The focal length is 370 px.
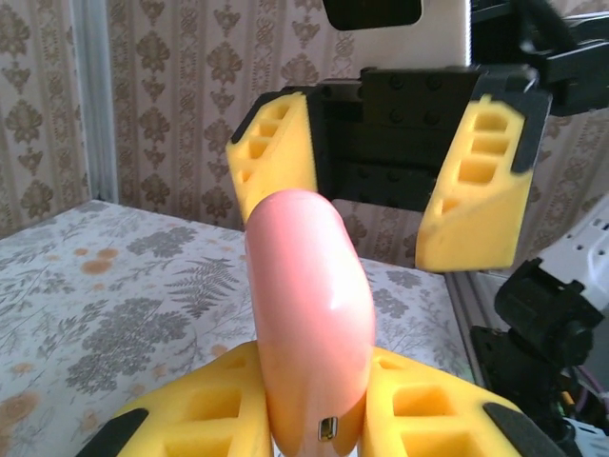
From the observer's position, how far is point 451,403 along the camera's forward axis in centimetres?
6.3

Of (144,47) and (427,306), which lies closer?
(427,306)

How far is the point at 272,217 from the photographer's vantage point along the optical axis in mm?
70

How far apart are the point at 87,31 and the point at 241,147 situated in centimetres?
71.9

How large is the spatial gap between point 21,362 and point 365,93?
1.388 feet

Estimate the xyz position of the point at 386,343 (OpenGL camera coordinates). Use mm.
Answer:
(103, -148, -480)

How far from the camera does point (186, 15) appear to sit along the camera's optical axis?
0.648 m

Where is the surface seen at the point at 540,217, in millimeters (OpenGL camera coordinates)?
(421, 21, -666)

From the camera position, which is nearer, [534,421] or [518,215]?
[518,215]

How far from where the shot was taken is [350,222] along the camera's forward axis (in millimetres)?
732

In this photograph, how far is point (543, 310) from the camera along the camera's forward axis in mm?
361

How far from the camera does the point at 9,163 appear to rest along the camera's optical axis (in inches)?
23.56

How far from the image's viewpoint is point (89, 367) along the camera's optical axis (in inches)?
14.88

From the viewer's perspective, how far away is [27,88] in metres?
0.602

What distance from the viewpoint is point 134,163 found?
782mm

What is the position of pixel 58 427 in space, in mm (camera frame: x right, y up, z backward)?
(-215, -171, -316)

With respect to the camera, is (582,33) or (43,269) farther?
(43,269)

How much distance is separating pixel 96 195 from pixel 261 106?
2.492 feet

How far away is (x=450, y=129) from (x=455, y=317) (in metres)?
0.464

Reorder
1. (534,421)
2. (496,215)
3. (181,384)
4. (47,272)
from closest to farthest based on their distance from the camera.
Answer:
(181,384), (496,215), (534,421), (47,272)

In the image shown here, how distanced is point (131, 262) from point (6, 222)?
24.7cm

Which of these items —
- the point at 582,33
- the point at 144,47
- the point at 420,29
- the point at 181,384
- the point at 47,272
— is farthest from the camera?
the point at 144,47

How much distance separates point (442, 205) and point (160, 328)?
0.419 meters
